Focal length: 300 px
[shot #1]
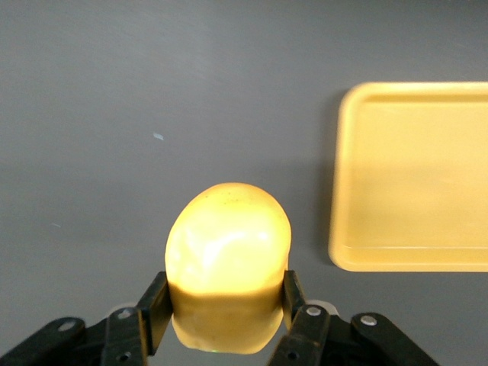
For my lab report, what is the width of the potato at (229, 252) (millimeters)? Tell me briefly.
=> Close to 61 mm.
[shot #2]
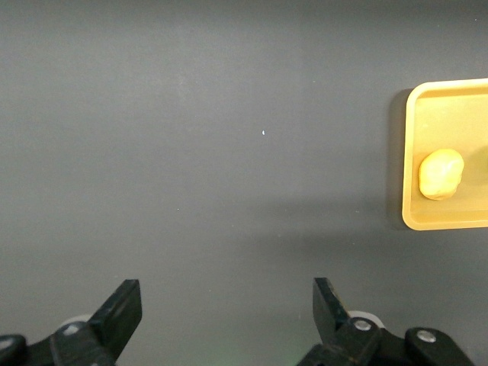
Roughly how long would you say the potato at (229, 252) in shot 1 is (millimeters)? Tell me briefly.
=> 89 mm.
